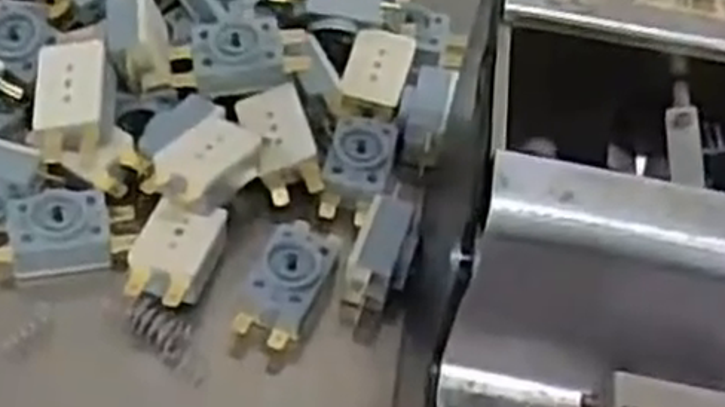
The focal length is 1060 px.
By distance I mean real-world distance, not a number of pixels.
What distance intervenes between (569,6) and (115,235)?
0.206 meters

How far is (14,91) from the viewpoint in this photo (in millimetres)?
431

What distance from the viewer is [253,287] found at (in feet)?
1.297

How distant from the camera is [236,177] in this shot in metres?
0.412

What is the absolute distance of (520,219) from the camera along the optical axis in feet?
0.862

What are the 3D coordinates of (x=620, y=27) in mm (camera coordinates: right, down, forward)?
(76, -52, 316)

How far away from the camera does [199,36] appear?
0.438 meters

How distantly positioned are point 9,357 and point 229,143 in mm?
115

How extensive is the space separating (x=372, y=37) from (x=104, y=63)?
125 millimetres

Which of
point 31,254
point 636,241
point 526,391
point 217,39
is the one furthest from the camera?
point 217,39

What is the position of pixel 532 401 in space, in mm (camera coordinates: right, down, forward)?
(48, 56, 303)

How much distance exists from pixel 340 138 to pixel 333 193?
0.95 inches

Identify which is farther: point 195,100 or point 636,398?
point 195,100

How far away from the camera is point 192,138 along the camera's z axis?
0.413 m

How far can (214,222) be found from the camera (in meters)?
0.409

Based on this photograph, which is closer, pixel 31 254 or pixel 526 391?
pixel 526 391

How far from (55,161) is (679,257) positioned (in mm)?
247

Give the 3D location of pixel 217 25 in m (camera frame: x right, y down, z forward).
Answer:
(-0.061, -0.074, 0.441)

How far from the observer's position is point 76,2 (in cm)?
45.0

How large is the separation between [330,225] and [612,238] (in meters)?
0.192

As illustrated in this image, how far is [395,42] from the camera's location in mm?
477

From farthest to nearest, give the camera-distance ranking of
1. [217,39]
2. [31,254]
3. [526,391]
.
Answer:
[217,39]
[31,254]
[526,391]

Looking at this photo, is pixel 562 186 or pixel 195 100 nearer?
pixel 562 186
